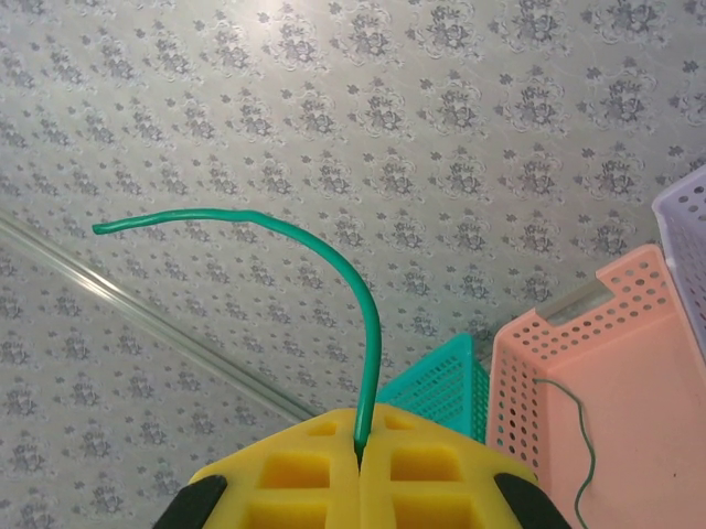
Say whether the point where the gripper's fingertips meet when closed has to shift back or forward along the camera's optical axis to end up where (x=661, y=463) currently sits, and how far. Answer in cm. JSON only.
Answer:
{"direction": "forward", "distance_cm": 26.7}

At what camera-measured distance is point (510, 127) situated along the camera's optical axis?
1.631 feet

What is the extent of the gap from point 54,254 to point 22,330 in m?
0.159

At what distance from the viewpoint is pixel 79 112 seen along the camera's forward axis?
2.071ft

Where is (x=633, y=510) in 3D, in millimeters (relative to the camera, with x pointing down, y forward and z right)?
(206, 357, 234)

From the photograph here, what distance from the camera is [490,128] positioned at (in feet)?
1.652

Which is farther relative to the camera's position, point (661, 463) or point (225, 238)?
point (225, 238)

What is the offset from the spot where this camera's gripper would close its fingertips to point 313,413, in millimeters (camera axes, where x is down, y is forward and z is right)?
(280, 816, -87)

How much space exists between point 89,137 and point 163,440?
0.513 meters

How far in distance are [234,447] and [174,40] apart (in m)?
0.681

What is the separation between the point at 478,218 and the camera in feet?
1.882

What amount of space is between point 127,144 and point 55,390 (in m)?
0.414

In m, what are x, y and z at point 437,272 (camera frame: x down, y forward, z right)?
(0.011, 0.641, 0.123)

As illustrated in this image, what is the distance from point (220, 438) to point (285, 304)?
0.287 m

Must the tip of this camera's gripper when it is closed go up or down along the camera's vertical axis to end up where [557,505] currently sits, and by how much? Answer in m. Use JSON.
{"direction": "down", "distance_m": 0.200}

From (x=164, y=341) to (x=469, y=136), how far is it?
68.5 centimetres

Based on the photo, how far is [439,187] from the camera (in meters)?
0.562

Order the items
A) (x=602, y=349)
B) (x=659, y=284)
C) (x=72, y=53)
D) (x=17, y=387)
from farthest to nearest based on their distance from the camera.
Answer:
(x=17, y=387) → (x=72, y=53) → (x=602, y=349) → (x=659, y=284)

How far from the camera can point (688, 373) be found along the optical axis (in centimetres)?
38.6

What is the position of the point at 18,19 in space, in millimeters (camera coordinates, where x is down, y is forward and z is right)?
(-328, 570, -448)

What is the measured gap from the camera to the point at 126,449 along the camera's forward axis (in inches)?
27.60

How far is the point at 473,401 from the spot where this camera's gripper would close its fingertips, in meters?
0.421

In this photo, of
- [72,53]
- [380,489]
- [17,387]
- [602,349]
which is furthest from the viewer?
[17,387]

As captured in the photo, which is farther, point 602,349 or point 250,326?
point 250,326

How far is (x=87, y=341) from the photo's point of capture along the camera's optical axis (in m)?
0.767

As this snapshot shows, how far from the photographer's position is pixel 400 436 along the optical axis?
0.075 meters

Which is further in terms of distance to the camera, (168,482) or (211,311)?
(211,311)
